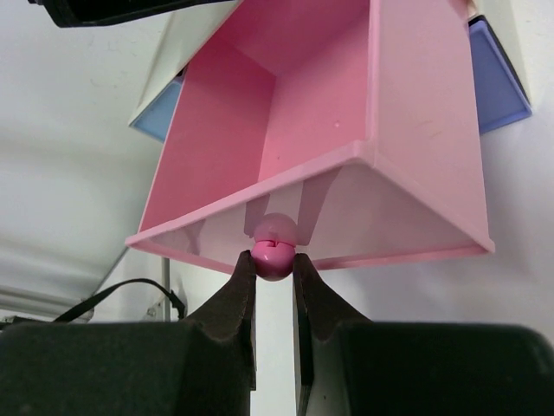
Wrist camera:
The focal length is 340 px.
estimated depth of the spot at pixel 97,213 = 26.1 in.
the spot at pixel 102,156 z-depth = 23.2 in.
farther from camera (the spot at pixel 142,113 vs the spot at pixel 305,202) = The spot at pixel 142,113.
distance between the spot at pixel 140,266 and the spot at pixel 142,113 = 15.9 in.
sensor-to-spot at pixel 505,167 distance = 7.8 in.
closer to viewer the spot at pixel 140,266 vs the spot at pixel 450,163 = The spot at pixel 450,163.
